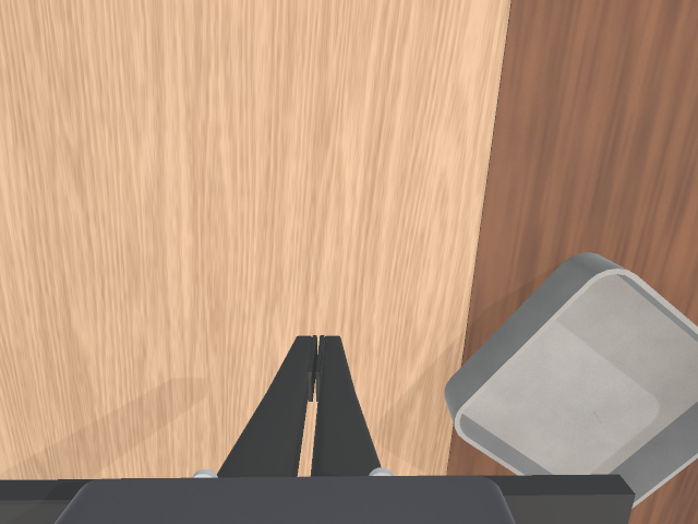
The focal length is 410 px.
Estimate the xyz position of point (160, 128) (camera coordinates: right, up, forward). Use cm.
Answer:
(-8.0, 5.7, 17.4)

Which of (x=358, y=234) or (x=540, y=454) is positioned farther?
(x=540, y=454)

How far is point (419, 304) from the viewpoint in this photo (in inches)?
7.87

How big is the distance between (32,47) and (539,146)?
0.696 ft

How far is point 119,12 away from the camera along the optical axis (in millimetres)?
160

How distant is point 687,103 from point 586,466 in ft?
0.617

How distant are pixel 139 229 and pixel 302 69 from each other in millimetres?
103

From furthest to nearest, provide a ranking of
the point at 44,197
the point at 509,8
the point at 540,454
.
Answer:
the point at 540,454, the point at 44,197, the point at 509,8

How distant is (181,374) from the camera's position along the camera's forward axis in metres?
0.213

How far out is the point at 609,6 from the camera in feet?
0.520

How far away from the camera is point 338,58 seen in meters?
0.165

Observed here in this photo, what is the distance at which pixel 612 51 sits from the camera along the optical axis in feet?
0.537

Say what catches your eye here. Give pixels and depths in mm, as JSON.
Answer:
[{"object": "tray", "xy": [586, 381], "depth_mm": 209}]

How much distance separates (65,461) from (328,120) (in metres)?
0.236

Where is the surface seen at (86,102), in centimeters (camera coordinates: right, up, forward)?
(-10.9, 6.7, 17.1)

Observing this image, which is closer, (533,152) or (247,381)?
(533,152)

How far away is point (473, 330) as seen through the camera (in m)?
0.203

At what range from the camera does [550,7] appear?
0.521 ft
